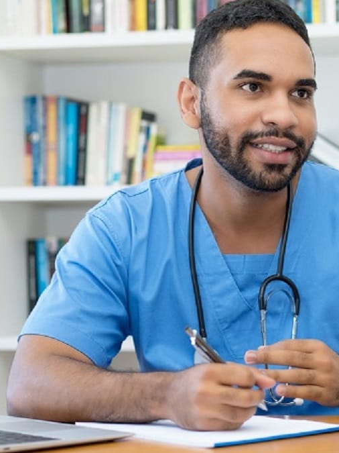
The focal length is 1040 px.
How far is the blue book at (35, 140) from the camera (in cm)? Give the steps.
Edges: (33, 95), (33, 185)
Real span ≈ 24.7 cm
Span in the image = 185 - 95 = 90 px
Distance from the camera = focal length · real span / span in the image = 1040 · 24.7 / 90 = 285.4 cm
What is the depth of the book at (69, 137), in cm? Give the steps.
Edges: (71, 100), (67, 185)
Real span ≈ 22.8 cm
Span in the image = √((71 - 67)² + (185 - 100)²) = 85 px
Distance from the camera = focal length · real span / span in the image = 1040 · 22.8 / 85 = 279.0 cm
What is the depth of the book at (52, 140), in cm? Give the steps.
Edges: (51, 95), (51, 186)
Real span ≈ 24.8 cm
Span in the image = 186 - 95 = 91 px
Distance from the camera = focal length · real span / span in the image = 1040 · 24.8 / 91 = 283.4 cm
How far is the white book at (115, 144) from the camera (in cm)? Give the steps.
Edges: (119, 103), (113, 185)
Real span ≈ 22.1 cm
Span in the image = √((119 - 113)² + (185 - 103)²) = 82 px
Distance from the camera = focal length · real span / span in the image = 1040 · 22.1 / 82 = 280.3 cm
